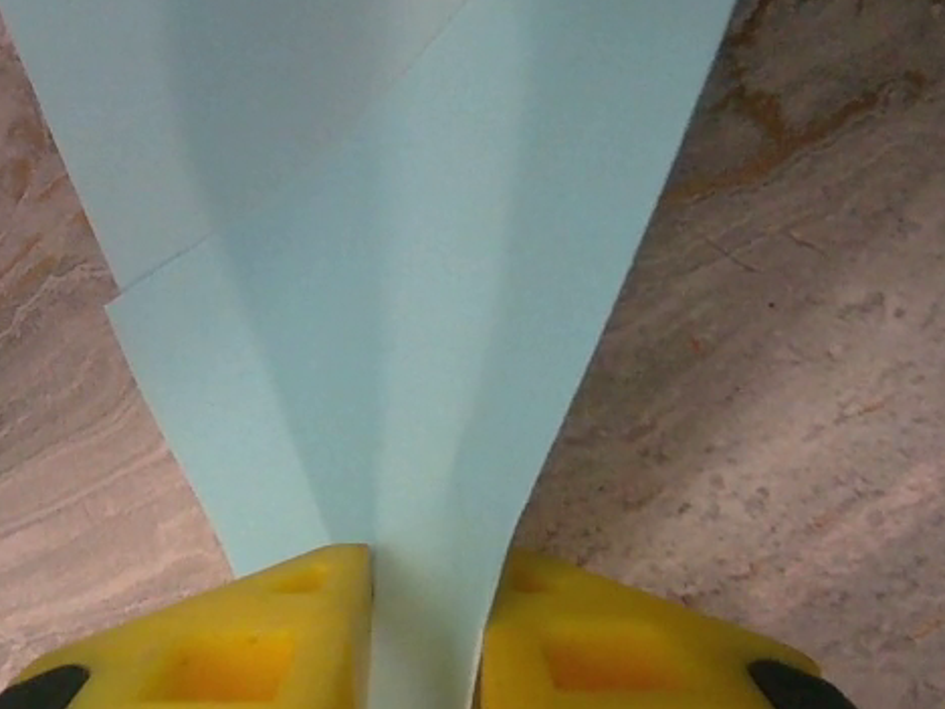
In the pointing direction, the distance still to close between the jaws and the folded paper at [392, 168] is 3 centimeters.
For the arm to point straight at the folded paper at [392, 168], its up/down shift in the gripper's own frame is 4 centimeters up.
